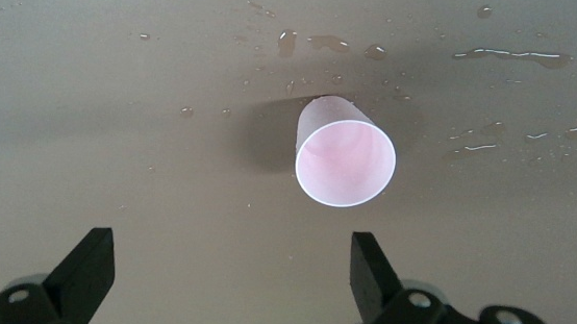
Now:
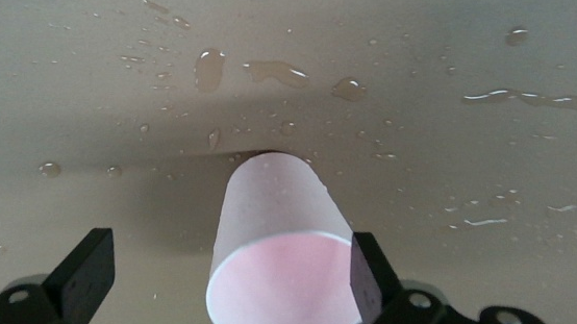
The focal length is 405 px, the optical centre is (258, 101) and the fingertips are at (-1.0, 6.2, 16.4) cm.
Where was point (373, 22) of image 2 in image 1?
[389, 7]
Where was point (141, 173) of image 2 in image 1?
[243, 113]
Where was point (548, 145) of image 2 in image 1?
[519, 87]
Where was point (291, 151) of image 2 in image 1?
[339, 95]
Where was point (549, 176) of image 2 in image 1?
[523, 111]
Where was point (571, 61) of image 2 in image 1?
[526, 27]
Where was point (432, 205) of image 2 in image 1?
[440, 134]
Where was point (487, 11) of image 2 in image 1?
out of view
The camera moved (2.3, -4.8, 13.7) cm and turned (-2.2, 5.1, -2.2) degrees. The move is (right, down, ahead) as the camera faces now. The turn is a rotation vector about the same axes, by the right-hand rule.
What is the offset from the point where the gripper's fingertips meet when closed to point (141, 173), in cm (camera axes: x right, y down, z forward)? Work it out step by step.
In image 1: (243, 113)
Lens distortion: small
Without the rotation = (243, 113) rotated by (2.2, -5.1, 2.2) degrees = (207, 96)
Shift in y = 96 − 173 = -77 px
Pixels from centre = 96 − 101 = -5 px
Depth = (focal length × move down − pixels from centre × move ahead) / shift = (405 × (-4.8) − (-5) × 13.7) / (-77) = (-1944 − (-68.5)) / (-77) = -1875.5 / (-77) = 24.4 cm
Right of the camera = (x − centre x) × depth / focal length = (141 − 258) × 24.4 / 405 = -7.0 cm
Down from the camera = (y − centre y) × depth / focal length = (173 − 101) × 24.4 / 405 = 4.3 cm
From the fingertips = (right, down, depth) − fingertips = (-7.0, 4.3, 24.4) − (-1.0, 6.2, 16.4) = (-6.0, -1.9, 8.0) cm
Between the fingers? no
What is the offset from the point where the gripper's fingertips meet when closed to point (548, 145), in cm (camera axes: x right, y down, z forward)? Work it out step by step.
In image 1: (519, 87)
Lens distortion: small
Without the rotation = (519, 87) rotated by (2.2, -5.1, 2.2) degrees = (472, 81)
Shift in x = 472 − 548 = -76 px
Pixels from centre = 472 − 258 = 214 px
Depth = (focal length × move right − pixels from centre × move ahead) / shift = (405 × 2.3 − 214 × 13.7) / (-76) = (931.5 − 2931.8) / (-76) = -2000.3 / (-76) = 26.3 cm
Right of the camera ≈ 19.1 cm
Down from the camera ≈ 2.9 cm
From the fingertips = (right, down, depth) − fingertips = (19.1, 2.9, 26.3) − (-1.0, 6.2, 16.4) = (20.1, -3.3, 9.9) cm
Between the fingers? no
